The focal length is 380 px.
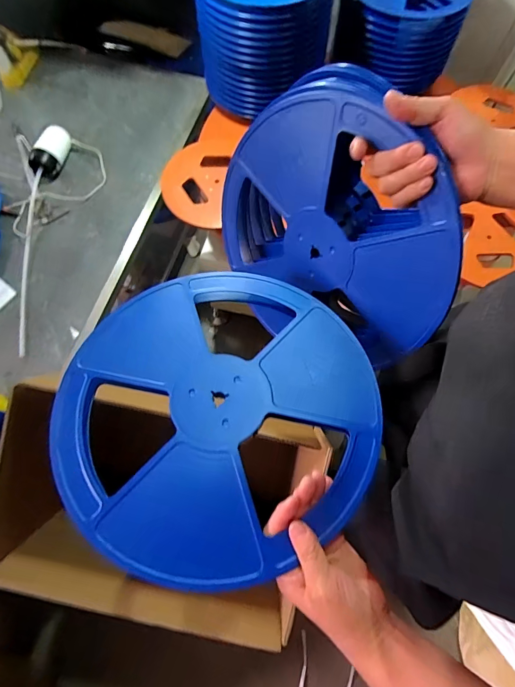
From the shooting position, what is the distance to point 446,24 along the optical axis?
0.87 metres

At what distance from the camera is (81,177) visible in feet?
3.35

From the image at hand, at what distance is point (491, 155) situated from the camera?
331 millimetres

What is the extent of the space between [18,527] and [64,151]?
0.92 metres

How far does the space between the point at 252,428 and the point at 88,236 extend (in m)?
0.83

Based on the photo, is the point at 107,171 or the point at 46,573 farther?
the point at 107,171

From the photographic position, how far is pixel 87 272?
3.126ft

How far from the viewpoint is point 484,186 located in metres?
0.34

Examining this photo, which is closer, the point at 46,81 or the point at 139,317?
the point at 139,317

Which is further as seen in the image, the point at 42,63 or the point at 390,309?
the point at 42,63

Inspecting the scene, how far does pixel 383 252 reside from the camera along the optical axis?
1.312 ft

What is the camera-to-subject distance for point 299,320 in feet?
1.42

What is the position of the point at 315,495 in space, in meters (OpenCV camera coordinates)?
(0.053, 0.138, 0.344)

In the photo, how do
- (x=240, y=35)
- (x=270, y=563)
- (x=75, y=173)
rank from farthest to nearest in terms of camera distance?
1. (x=75, y=173)
2. (x=240, y=35)
3. (x=270, y=563)

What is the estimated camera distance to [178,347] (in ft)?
1.39

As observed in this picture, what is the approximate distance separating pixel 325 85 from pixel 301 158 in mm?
70

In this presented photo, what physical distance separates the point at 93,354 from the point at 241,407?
17.4cm

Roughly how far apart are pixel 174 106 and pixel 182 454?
1103 millimetres

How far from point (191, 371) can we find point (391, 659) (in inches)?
11.84

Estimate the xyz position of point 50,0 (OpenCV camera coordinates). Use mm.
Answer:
(-816, -1356, 1496)

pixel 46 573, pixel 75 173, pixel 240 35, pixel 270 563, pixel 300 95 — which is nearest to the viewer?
pixel 270 563

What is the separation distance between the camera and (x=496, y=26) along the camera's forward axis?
1.11 metres

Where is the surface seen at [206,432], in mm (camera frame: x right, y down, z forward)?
(-50, 86, 370)
